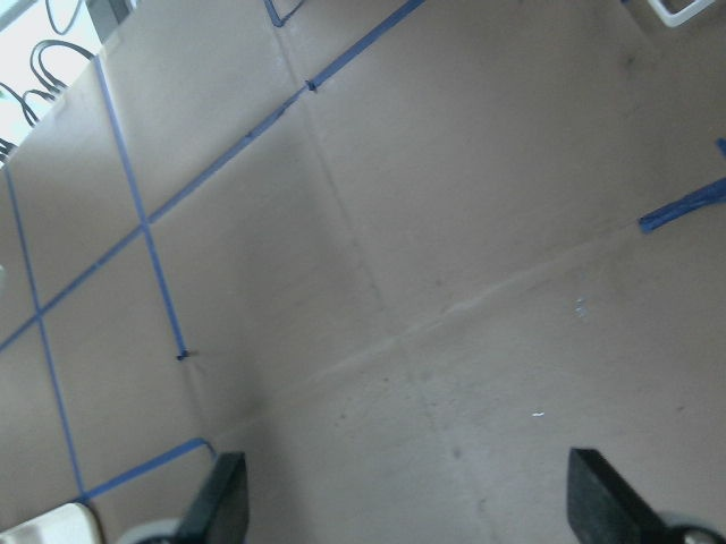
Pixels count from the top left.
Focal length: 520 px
Which is the closer of the two, pixel <513, 141> or pixel <667, 215>? Reply in plain English.
Should be pixel <667, 215>.
Which is the closer of the two, pixel <370, 461> or pixel <608, 396>? Reply in plain English.
Should be pixel <608, 396>.
Which is the closer of the two, pixel <702, 269> or pixel <488, 263>? Reply in plain English.
Should be pixel <702, 269>.
Is pixel <573, 185> less than 19 cm from the camera? (Y/N)
N
Not the pixel distance, the real one: how far is pixel <513, 141> from pixel <702, 269>, in centimeters? Reply in plain English.
15 cm or so.
Could you tell me how far apart pixel <608, 396> and pixel <667, 215> really are, in centimeters? Reply in plain English.
About 12 cm.
how far is pixel <573, 185> from pixel <488, 263> in real life
Give it in centimeters. Reply in plain English.
Straight line: 8 cm.
